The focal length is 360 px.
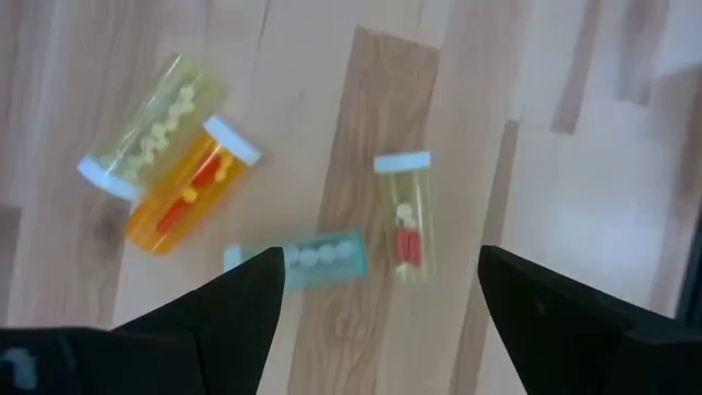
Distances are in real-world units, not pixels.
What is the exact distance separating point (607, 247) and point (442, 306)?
0.109 m

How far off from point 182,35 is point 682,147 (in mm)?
289

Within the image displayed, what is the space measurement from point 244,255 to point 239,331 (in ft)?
0.304

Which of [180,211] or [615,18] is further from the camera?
[615,18]

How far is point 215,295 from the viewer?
73 millimetres

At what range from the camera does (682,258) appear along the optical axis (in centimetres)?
22.1

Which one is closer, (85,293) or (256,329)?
(256,329)

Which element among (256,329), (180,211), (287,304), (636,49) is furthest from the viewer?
(636,49)

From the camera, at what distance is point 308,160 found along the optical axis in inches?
6.98

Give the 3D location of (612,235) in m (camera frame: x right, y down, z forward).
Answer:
(0.156, 0.021, 0.211)

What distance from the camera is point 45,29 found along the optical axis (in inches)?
6.04

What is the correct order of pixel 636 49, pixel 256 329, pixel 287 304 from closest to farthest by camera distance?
pixel 256 329 → pixel 287 304 → pixel 636 49

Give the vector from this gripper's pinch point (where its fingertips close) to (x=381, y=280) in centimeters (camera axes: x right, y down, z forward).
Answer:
(0.4, 2.3, 7.9)

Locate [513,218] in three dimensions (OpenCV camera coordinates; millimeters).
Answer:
(90, 10, 199)

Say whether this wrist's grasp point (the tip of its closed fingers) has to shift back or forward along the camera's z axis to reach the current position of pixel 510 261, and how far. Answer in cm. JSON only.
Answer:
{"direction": "back", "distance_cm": 1.9}

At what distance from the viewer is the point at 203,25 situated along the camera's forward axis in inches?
6.46

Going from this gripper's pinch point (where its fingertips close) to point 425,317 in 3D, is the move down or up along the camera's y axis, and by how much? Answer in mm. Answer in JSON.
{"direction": "down", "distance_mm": 45}

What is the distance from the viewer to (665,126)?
212mm

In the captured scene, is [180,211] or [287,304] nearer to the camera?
[180,211]

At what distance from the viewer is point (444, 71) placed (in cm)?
18.6

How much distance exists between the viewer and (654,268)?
0.218 metres

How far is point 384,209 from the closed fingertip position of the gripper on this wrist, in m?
0.078

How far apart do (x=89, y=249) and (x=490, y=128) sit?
0.209 m

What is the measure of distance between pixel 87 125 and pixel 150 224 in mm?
56

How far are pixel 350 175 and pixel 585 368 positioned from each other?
0.434 feet

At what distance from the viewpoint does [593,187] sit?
0.207 meters

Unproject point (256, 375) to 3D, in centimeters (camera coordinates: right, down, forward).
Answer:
(-2.3, 4.1, 8.4)
